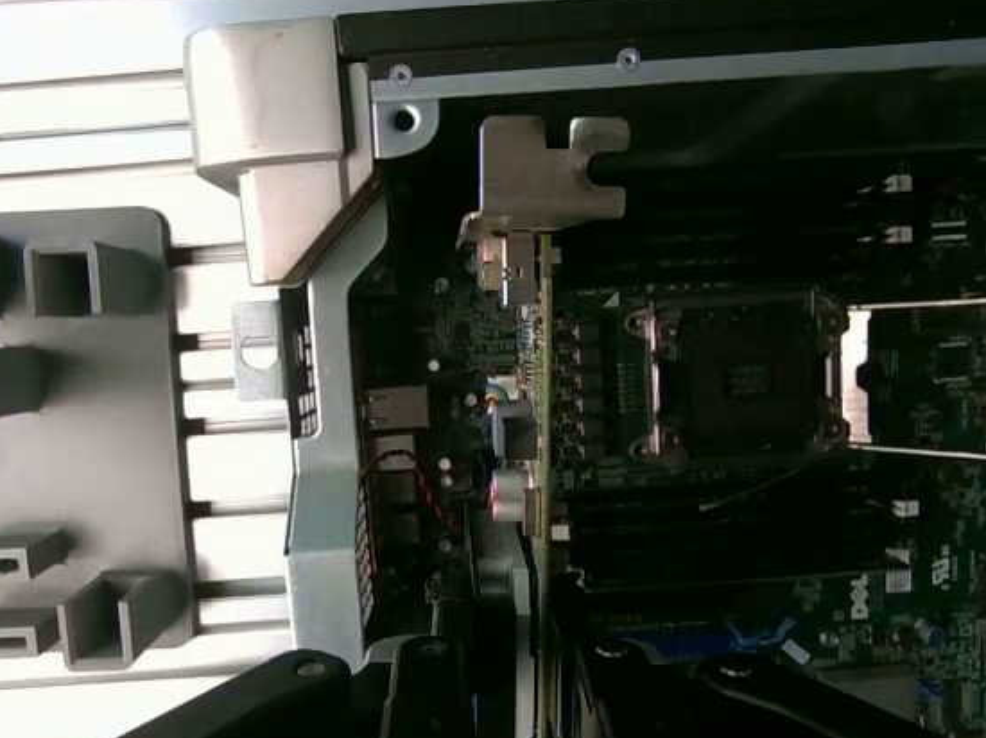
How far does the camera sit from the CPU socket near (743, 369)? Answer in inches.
about 12.1 inches

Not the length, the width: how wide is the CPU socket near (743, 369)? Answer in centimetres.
about 8.2 centimetres

